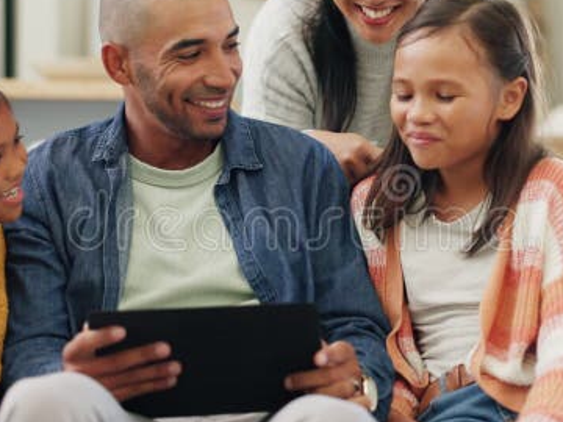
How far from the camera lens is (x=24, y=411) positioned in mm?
1489

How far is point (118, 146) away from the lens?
76.6 inches

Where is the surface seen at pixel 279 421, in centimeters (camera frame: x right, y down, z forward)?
(0, 26, 160)

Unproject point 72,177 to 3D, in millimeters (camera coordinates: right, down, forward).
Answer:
(-306, -49, 1923)

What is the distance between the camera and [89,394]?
1.55 m

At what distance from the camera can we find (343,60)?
2369 mm

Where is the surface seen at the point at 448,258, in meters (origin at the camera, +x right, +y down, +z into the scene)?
(0.25, 0.07, 1.94)

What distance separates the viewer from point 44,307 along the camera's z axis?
6.03ft

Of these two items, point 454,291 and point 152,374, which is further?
point 454,291

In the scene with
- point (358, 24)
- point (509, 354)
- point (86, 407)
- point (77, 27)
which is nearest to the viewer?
point (86, 407)

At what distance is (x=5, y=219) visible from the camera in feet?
5.95

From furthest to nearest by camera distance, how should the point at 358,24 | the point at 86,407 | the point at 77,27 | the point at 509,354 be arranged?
the point at 77,27, the point at 358,24, the point at 509,354, the point at 86,407

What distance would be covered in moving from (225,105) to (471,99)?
14.0 inches

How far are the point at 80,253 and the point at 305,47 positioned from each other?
2.29 feet

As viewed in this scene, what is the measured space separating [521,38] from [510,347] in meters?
0.47

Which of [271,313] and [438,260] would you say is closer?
[271,313]

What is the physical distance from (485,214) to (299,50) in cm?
61

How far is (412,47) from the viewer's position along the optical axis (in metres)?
1.90

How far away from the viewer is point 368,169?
6.92ft

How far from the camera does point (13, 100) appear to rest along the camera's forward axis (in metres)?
4.39

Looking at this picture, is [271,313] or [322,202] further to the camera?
[322,202]

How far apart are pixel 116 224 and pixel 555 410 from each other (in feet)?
2.20

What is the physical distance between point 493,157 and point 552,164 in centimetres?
9
